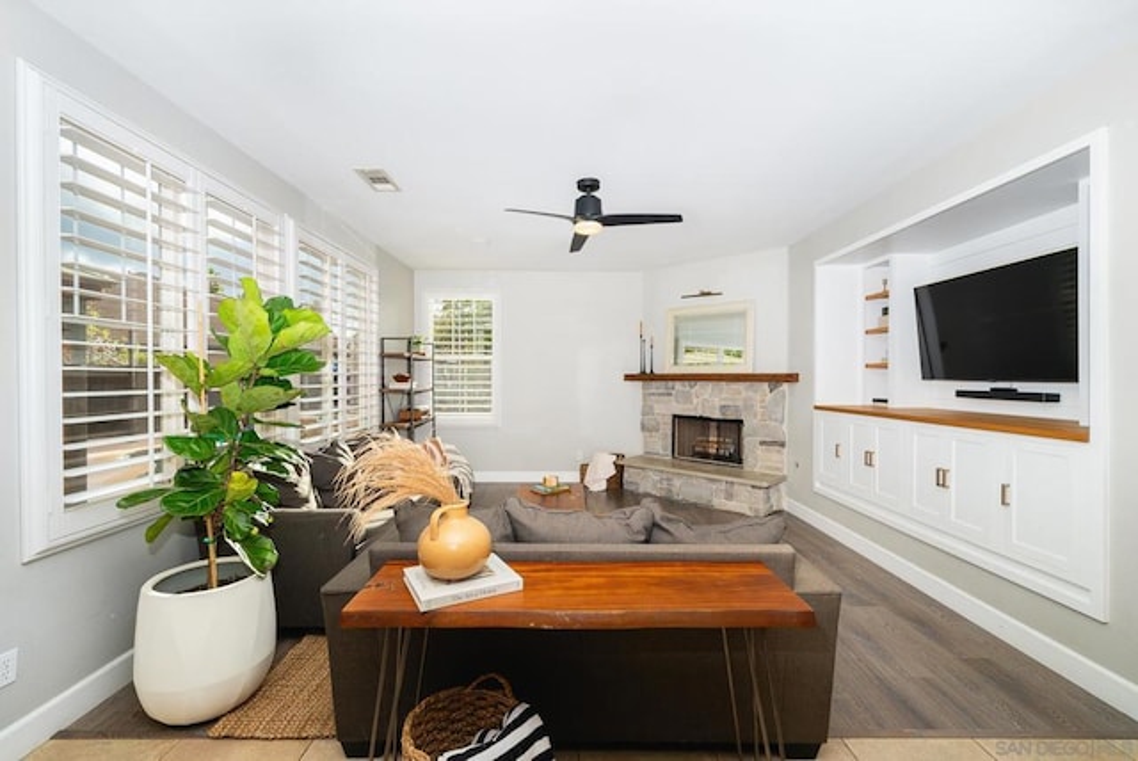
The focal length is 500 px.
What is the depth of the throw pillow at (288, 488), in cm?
264.5
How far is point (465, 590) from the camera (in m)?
1.36
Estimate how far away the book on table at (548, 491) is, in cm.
428.5
